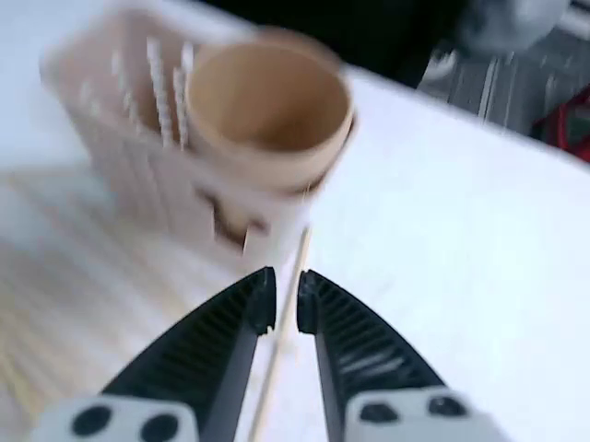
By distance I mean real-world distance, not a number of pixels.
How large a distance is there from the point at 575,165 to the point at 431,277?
224 millimetres

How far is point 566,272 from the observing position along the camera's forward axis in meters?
0.381

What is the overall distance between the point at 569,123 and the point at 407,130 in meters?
1.302

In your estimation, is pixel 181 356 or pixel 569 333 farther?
pixel 569 333

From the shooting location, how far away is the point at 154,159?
8.36 inches

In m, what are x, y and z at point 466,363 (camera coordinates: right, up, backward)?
(0.129, -0.112, -0.330)

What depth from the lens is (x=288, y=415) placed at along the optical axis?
0.958 ft

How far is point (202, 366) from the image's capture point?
9.0 cm

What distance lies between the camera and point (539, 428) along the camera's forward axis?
320mm

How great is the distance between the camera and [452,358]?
1.082ft

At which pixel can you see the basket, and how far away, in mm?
(111,120), 201 mm

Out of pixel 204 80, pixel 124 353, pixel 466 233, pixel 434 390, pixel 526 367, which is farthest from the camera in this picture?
pixel 466 233

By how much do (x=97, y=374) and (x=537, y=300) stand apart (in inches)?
13.96

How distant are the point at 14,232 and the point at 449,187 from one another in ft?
1.206

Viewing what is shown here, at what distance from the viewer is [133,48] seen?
24.8cm

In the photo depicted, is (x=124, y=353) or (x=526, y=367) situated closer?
(x=124, y=353)

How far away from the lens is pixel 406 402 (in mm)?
78

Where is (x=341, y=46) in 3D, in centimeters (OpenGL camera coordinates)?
(6.1, 27.4, -65.3)
